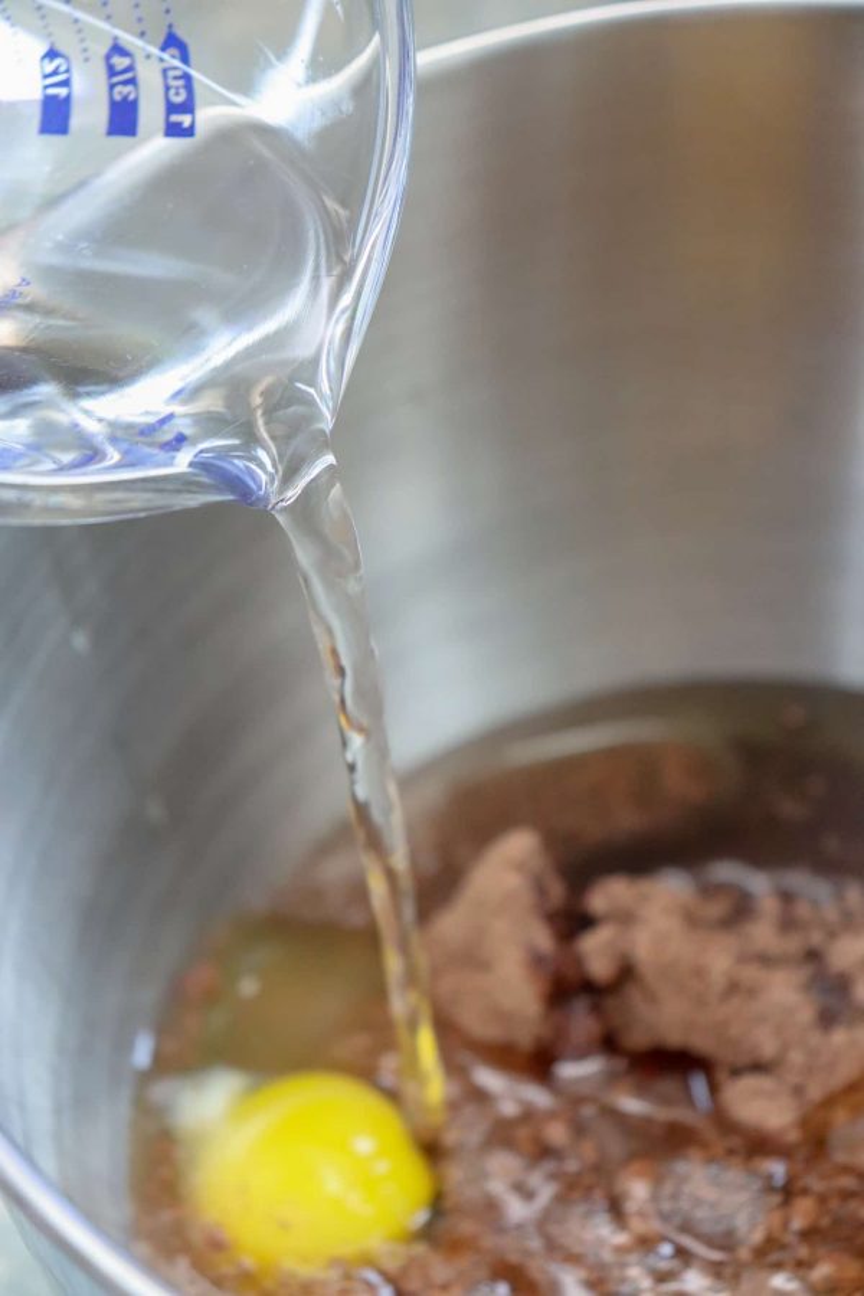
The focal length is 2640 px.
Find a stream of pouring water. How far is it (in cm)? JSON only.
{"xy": [372, 778], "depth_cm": 42.7}
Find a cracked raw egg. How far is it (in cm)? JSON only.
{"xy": [307, 1172], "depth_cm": 42.8}
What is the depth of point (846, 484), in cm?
50.7
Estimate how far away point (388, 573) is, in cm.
50.1
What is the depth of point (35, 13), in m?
0.354
